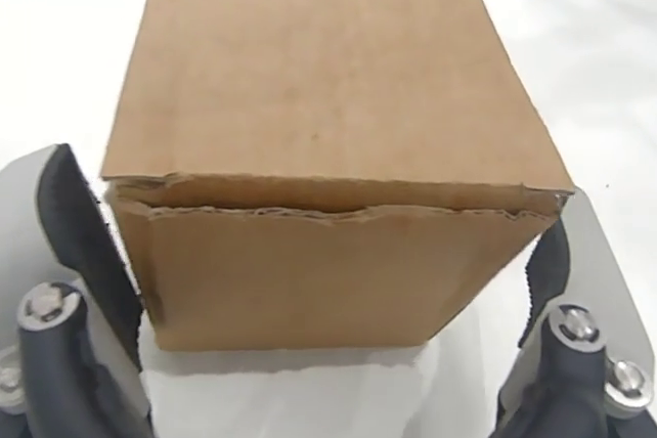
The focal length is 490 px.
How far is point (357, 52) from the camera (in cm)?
11.1
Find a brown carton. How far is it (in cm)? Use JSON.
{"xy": [319, 85], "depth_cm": 10.1}
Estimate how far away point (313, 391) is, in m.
0.143
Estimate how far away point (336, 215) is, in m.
0.090
